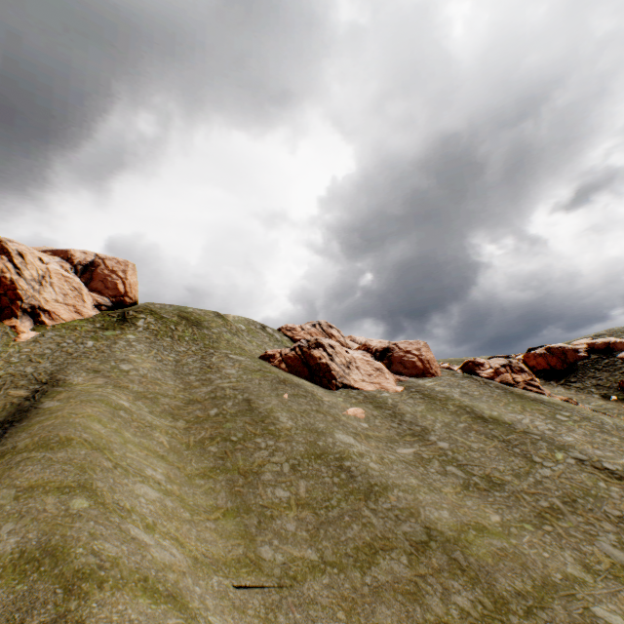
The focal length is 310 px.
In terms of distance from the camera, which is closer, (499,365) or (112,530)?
(112,530)

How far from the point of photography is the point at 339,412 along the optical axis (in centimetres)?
2923

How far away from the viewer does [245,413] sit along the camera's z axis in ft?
83.3

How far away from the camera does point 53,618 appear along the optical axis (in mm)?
7531

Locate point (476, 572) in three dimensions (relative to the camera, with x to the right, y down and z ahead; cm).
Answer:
(743, 1179, 1410)

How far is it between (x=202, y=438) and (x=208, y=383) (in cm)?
990

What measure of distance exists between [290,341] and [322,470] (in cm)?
4110

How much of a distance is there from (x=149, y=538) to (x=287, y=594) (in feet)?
18.5

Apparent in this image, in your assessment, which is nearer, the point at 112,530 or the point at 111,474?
the point at 112,530

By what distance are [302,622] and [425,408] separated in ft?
80.1

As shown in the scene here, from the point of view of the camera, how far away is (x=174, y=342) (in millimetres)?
40938

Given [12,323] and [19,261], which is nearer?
[12,323]

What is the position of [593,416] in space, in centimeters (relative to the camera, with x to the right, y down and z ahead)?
(2922, 1089, 3241)

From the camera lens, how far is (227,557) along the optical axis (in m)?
12.8

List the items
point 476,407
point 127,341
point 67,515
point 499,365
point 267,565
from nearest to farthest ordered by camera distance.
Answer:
point 67,515 → point 267,565 → point 476,407 → point 127,341 → point 499,365

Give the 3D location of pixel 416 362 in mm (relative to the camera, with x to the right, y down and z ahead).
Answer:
(14718, 7051, 43812)

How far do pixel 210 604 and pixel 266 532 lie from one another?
4654 mm

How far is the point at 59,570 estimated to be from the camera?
8445mm

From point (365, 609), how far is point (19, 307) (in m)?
44.1

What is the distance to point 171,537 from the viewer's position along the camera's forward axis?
476 inches

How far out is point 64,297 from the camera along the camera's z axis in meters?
40.9

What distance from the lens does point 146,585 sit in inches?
362

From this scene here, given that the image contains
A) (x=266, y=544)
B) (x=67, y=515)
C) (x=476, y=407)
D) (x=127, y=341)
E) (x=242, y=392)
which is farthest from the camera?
(x=127, y=341)
